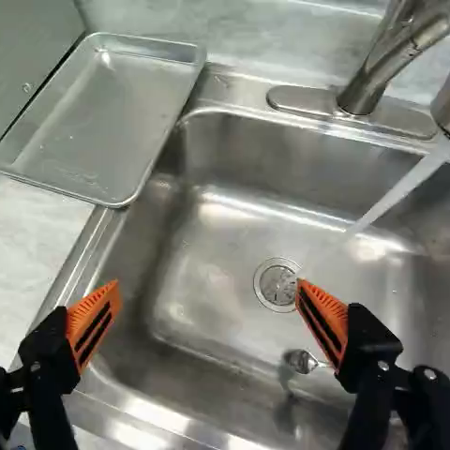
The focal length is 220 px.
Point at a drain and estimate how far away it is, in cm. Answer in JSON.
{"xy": [277, 285], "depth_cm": 47.3}
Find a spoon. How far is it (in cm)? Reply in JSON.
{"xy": [301, 362], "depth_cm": 42.0}
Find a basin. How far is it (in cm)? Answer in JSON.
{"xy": [222, 281], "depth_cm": 47.8}
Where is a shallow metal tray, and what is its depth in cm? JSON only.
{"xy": [99, 117], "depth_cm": 36.1}
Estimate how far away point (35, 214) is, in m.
0.31
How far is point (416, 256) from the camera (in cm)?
43.8
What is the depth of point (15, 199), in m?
0.32
